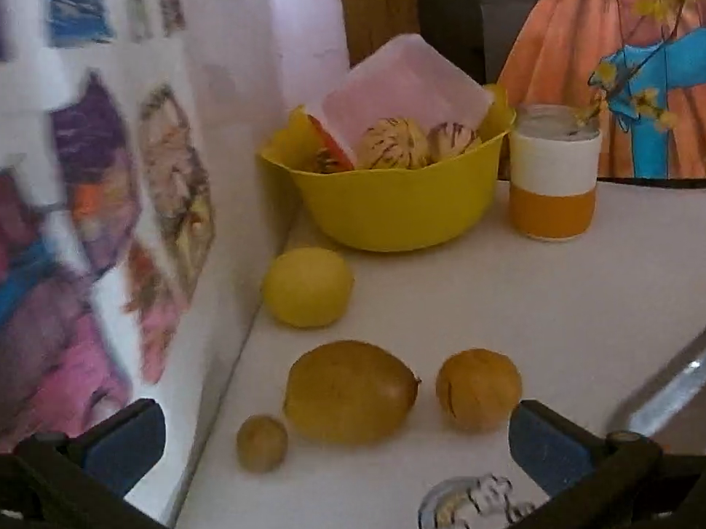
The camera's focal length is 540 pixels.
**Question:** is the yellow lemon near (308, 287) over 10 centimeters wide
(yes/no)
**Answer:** no

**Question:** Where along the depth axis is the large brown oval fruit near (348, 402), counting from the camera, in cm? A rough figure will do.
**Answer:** 26 centimeters

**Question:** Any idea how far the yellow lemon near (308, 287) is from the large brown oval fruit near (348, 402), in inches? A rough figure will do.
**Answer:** 4 inches

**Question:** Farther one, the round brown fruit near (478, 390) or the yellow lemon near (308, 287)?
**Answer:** the yellow lemon

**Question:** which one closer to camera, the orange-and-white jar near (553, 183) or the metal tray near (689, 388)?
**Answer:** the metal tray

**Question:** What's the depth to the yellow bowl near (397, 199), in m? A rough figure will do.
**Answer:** 0.38 meters

